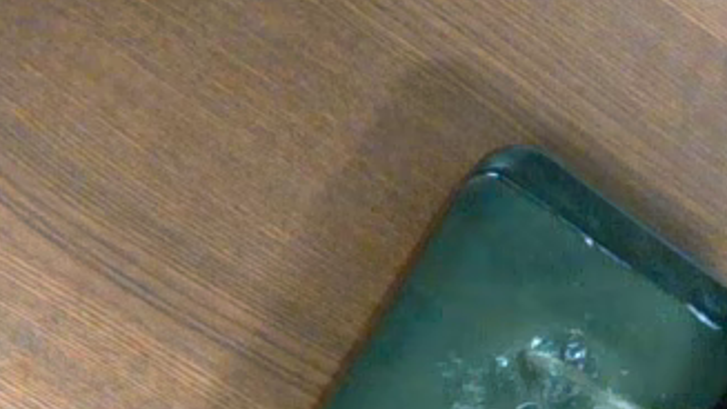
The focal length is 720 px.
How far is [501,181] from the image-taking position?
1.177ft

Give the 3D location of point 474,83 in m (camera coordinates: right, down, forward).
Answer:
(0.054, -0.060, 0.366)

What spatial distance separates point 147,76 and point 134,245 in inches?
3.11

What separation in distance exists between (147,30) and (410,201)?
5.85 inches

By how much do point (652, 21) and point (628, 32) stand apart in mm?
16

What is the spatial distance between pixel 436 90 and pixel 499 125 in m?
0.036

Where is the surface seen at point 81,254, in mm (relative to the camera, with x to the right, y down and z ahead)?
(-129, 23, 318)

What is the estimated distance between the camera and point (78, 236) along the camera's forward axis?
1.046 feet

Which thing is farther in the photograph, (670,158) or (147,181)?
(670,158)

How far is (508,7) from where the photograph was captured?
373 mm

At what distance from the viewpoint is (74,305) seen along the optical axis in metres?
0.316

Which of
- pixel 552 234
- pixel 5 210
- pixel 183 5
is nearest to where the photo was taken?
pixel 5 210

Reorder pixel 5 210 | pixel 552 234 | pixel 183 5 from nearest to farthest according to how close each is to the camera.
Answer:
1. pixel 5 210
2. pixel 183 5
3. pixel 552 234

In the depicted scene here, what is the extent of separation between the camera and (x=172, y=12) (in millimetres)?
336

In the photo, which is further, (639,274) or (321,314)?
(639,274)

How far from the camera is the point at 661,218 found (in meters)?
0.383

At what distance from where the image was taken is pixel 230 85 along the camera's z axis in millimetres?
339

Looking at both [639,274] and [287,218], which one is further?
[639,274]

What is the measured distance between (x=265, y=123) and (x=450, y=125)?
0.298 feet

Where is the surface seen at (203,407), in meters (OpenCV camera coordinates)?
(-0.074, 0.094, 0.325)

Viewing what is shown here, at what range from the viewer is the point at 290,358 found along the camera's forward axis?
0.336 metres

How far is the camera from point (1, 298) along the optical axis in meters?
0.309
